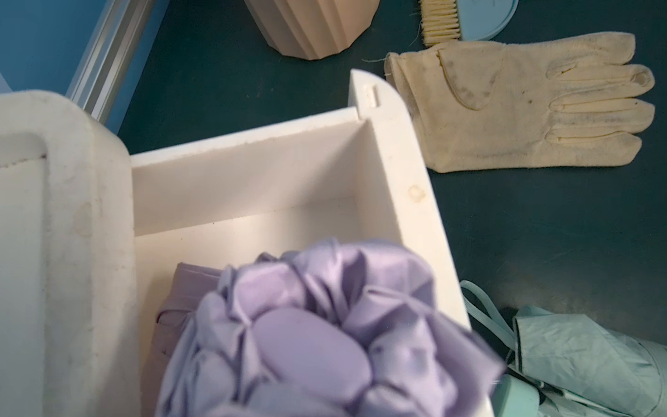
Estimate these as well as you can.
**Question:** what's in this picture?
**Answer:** An open white bin with gathered lilac fabric in it, on a dark green surface with a cream glove, a brush and a folded pale green umbrella-like item nearby.

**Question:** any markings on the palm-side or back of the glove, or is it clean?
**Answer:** a few dark smudges

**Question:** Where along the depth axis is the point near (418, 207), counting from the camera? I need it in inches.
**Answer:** roughly 4.4 in

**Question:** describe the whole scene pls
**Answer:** A white plastic container sits open on a dark green surface, with shiny lilac fabric bunched around a smooth oval piece at the front. To the right are a cream work glove and, below it, a folded pale green fabric item with a strap. A ribbed pinkish-beige pot and a blue brush with tan bristles are partly cut off at the top, and there's a blue area at the upper left.

